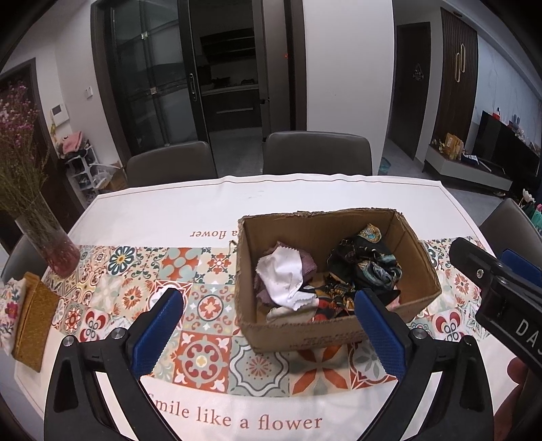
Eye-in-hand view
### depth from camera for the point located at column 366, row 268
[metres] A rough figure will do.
0.25 m.

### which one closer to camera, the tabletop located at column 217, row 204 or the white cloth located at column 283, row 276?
The white cloth.

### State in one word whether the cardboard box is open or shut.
open

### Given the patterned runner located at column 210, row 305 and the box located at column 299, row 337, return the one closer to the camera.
The box.

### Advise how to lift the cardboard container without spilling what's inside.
support it from underneath, keeping it level

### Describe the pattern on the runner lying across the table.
colourful floral patchwork tiles

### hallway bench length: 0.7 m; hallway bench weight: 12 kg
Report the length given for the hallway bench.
0.7 m

